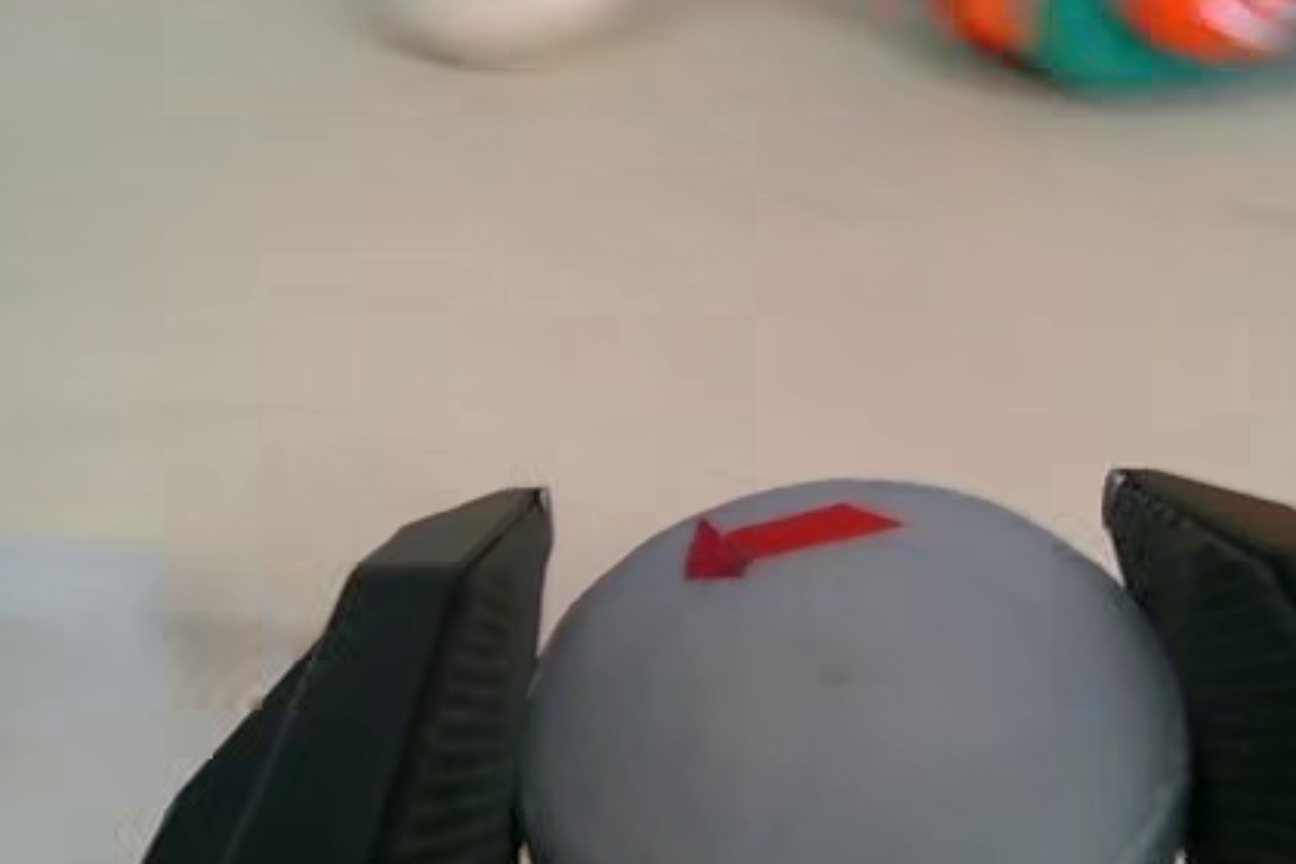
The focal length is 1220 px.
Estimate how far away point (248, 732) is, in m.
0.070
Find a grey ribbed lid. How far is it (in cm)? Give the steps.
Pixel: (856, 788)
Opposite edges: (533, 738), (1181, 825)
Apparent size = sqrt((1181 - 533)^2 + (825 - 738)^2) = 654 px
Real size: about 4.2 cm
Distance = focal length * real size / apparent size = 1220 * 4.2 / 654 = 7.8 cm
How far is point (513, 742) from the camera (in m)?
0.083
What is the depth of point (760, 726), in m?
0.077
